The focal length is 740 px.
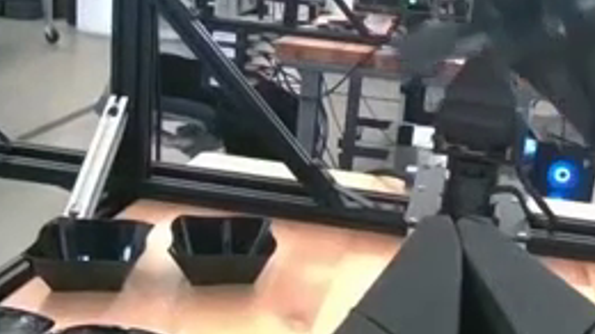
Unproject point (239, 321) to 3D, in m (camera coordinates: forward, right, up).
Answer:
(0.553, -0.040, -0.110)

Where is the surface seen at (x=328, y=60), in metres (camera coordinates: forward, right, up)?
(1.753, 0.076, 0.248)

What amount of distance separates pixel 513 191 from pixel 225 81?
11.58 inches

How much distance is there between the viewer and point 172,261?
0.635 m

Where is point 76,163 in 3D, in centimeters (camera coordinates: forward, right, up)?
(81.0, -22.5, 0.5)

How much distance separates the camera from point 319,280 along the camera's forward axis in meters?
0.625

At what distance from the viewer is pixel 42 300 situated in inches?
21.67

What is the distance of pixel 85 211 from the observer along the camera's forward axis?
67.1 cm

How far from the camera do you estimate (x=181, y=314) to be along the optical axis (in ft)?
1.826

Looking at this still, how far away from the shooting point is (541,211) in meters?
0.736

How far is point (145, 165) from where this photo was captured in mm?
770

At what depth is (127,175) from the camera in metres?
0.760

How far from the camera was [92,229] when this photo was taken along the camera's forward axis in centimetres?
61.9

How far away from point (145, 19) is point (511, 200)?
1.261ft

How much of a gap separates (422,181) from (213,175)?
21.7 cm
